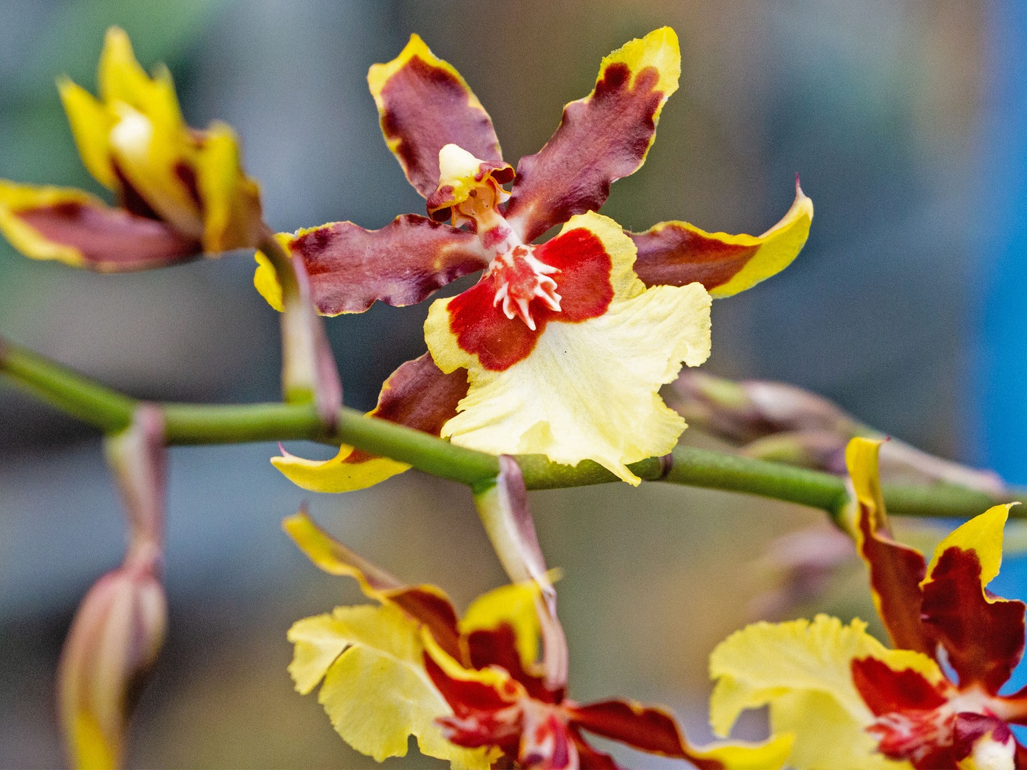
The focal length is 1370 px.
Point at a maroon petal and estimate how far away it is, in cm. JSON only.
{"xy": [886, 553], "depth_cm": 13.8}
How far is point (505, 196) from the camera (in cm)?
14.2
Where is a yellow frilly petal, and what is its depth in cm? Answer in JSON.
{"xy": [584, 373], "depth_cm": 13.6}
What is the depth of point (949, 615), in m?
0.138
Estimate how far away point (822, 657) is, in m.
0.143
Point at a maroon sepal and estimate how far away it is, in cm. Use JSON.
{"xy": [384, 261], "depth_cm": 13.9}
